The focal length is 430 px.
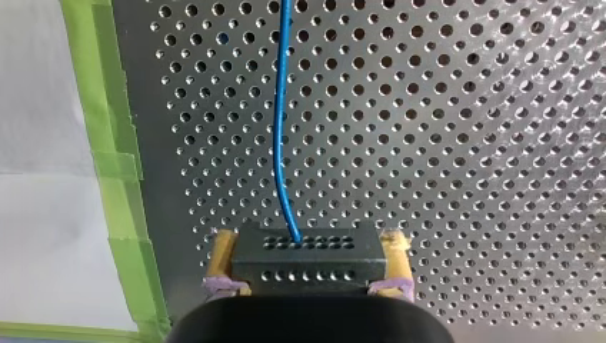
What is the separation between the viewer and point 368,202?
35.9 cm

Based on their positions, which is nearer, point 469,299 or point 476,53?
point 476,53

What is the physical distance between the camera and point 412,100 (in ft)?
1.016

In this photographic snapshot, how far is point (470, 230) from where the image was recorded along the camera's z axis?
36.6cm

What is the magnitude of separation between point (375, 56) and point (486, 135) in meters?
0.104

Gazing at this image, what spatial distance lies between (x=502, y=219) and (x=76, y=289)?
41.2 cm

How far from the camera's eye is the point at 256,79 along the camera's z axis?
0.315 meters

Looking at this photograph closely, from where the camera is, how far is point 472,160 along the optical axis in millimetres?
329

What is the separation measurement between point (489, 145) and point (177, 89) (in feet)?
0.779

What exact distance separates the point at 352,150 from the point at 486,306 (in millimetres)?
208

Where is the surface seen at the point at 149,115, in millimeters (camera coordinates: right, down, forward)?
(-121, -54, 337)

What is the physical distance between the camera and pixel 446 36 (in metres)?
0.290

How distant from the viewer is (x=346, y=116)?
1.052ft

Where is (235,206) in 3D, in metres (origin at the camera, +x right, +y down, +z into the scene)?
(-0.062, 0.020, 0.380)

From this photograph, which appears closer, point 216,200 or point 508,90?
point 508,90

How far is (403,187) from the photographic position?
350 mm
